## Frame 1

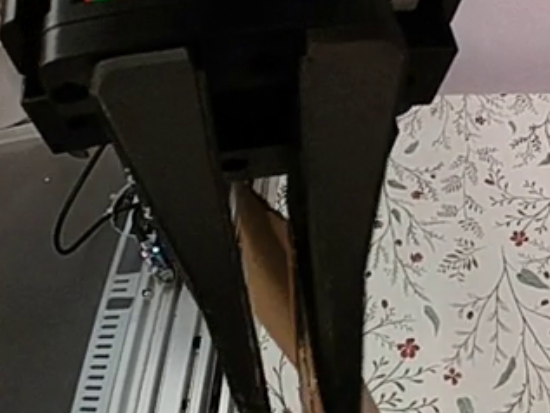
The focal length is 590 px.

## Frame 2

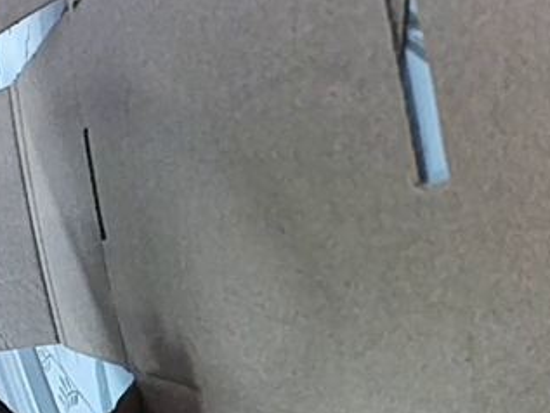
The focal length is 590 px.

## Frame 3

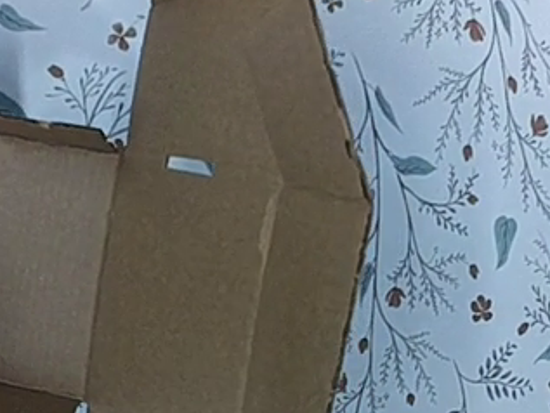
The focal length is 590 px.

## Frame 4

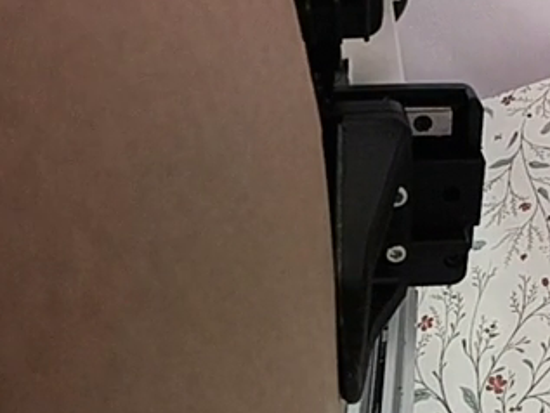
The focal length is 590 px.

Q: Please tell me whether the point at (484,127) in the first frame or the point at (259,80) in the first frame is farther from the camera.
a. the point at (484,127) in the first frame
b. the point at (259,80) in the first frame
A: a.
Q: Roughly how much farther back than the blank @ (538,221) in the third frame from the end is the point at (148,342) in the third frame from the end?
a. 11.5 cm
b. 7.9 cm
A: b.
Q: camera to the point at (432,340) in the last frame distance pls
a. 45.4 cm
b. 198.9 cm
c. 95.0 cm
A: a.
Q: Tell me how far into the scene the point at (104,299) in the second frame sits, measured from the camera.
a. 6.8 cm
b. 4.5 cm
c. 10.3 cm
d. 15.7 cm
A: d.
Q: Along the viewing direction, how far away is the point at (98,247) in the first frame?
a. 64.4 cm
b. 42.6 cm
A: a.
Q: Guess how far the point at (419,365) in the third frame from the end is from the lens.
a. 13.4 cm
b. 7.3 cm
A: b.
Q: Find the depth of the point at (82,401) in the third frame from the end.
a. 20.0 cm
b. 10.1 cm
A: a.
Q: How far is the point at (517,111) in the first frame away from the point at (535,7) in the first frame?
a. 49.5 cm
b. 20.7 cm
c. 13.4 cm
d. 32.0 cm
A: c.
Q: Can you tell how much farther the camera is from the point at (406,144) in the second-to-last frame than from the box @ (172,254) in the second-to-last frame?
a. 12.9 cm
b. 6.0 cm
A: a.
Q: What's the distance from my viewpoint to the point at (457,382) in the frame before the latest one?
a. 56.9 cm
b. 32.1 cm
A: b.
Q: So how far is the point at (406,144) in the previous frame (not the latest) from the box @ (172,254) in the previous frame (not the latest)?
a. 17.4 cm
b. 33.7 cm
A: a.
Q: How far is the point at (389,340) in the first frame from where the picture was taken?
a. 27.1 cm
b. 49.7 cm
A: b.
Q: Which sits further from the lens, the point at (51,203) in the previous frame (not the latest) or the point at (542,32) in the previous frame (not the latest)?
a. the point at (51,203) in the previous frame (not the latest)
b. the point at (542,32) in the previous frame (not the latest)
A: b.
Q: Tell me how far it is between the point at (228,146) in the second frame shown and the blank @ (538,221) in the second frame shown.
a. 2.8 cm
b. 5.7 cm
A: b.
